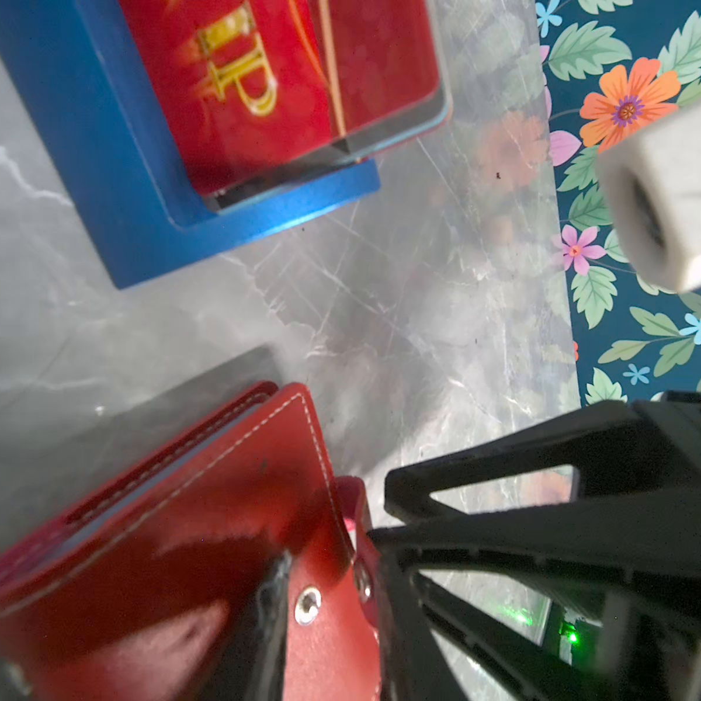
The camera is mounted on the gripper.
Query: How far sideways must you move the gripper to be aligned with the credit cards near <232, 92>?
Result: Best guess: 2.0 centimetres to the left.
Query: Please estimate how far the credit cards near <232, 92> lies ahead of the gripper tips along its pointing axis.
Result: Still 2.2 centimetres.
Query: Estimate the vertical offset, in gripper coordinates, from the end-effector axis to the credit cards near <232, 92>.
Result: Move 9.5 centimetres up.
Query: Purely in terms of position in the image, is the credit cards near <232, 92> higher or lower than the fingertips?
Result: The credit cards near <232, 92> is higher in the image.
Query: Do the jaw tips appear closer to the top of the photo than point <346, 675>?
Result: Yes.
